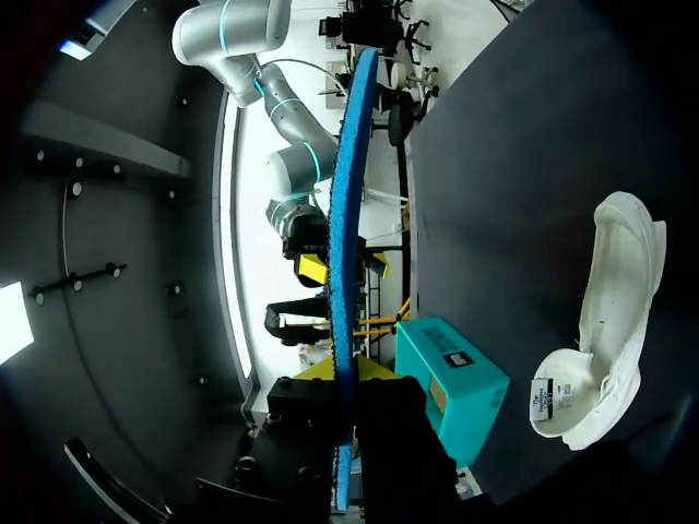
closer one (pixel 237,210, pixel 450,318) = Pixel 450,318.
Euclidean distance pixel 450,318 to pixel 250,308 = 10 ft.
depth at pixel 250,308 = 11 ft.
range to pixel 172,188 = 8 ft.
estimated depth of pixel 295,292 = 10 ft.
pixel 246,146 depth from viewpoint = 9 ft.
